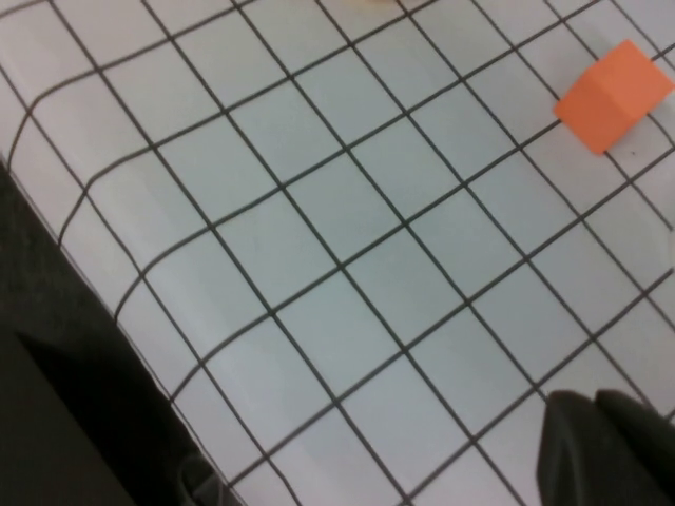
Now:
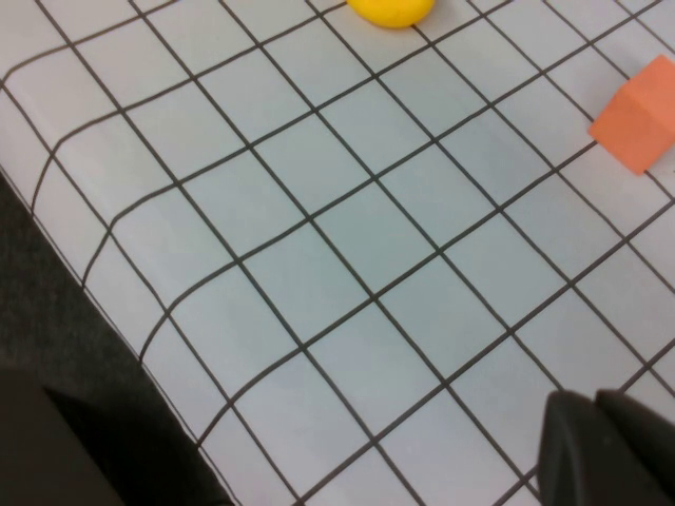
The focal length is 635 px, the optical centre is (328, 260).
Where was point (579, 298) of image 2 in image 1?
[533, 273]
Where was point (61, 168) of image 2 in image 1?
[38, 126]
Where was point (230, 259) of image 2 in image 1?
[204, 225]
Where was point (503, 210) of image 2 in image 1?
[468, 185]
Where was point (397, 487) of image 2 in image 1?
[354, 443]
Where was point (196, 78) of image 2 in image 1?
[174, 39]
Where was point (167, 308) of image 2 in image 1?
[141, 270]
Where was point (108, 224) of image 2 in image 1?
[84, 184]
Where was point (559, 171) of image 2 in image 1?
[523, 148]
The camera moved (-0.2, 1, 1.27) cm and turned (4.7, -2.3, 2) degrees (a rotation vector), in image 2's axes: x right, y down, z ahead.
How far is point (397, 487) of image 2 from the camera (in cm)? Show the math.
In image 1: (354, 443)
Lens distortion: small
Corrected for the turn = (354, 443) rotated by (-4.7, 2.3, -2) degrees = (388, 500)
Shift in y = 500 - 487 = 13 px
Pixels from centre = 500 - 260 = 240 px
Depth = (focal length * move down - pixels from centre * move ahead) / shift = (635 * 1 - 240 * 1.27) / 13 = (635 - 304.8) / 13 = 330.2 / 13 = 25.4 cm
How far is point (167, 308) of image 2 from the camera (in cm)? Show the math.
In image 1: (141, 270)
Lens distortion: small
Corrected for the turn = (141, 270) rotated by (-4.7, 2.3, -2) degrees = (169, 328)
Shift in y = 328 - 308 = 20 px
Pixels from centre = 328 - 260 = 68 px
Depth = (focal length * move down - pixels from centre * move ahead) / shift = (635 * 1 - 68 * 1.27) / 20 = (635 - 86.36) / 20 = 548.64 / 20 = 27.4 cm
